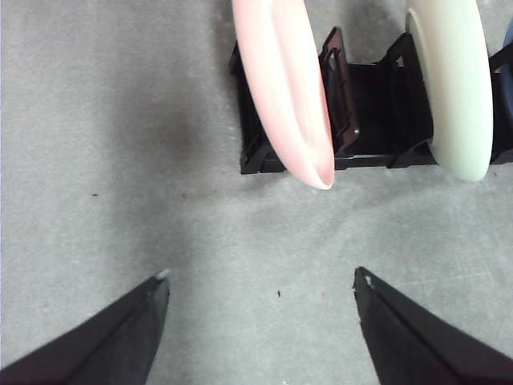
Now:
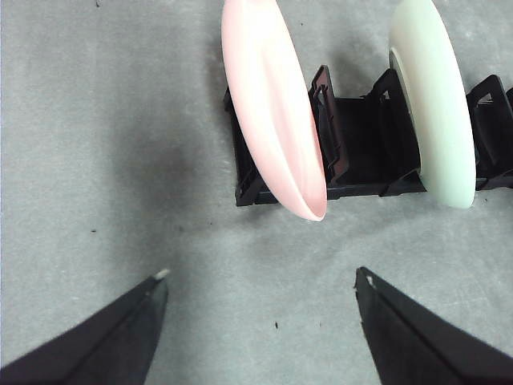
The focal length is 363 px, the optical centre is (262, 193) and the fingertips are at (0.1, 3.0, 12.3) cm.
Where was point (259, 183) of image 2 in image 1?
[265, 150]
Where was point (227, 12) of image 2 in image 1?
out of view
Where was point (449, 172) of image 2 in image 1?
[463, 141]
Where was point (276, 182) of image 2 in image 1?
[285, 146]
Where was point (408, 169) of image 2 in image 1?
[419, 140]
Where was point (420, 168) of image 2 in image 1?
[432, 138]
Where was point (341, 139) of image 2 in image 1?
[353, 106]
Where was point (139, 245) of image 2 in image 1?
[142, 210]
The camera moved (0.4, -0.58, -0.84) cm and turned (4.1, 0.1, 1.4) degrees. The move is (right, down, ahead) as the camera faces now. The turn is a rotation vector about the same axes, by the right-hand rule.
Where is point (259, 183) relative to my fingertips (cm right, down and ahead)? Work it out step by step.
Match in image 1: (265, 150)
Lens distortion: small
Corrected for the turn = (265, 150) rotated by (-4.1, -0.1, -1.4) degrees = (264, 176)
Disparity in y = 176 - 183 = -7 px, too small to triangulate
Estimated depth ≈ 30.0 cm
Right of the camera = (x - centre x) * depth / focal length = (259 - 262) * 30.0 / 363 = -0.2 cm
Down from the camera = (y - centre y) * depth / focal length = (183 - 193) * 30.0 / 363 = -0.8 cm
Offset = (right, down, depth) - fingertips = (-0.2, -0.8, 30.0) - (0.1, 3.0, 12.3) = (-0.3, -3.8, 17.7) cm
If I closed now, would that point be between the fingertips? no
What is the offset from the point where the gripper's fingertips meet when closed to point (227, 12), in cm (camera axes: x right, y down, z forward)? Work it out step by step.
Match in image 1: out of view, so can't triangulate
Estimated depth ≈ 22.8 cm
Right of the camera = (x - centre x) * depth / focal length = (227 - 262) * 22.8 / 363 = -2.2 cm
Down from the camera = (y - centre y) * depth / focal length = (12 - 193) * 22.8 / 363 = -11.4 cm
Offset = (right, down, depth) - fingertips = (-2.2, -11.4, 22.8) - (0.1, 3.0, 12.3) = (-2.3, -14.4, 10.5) cm
If I closed now, would that point be between the fingertips? no
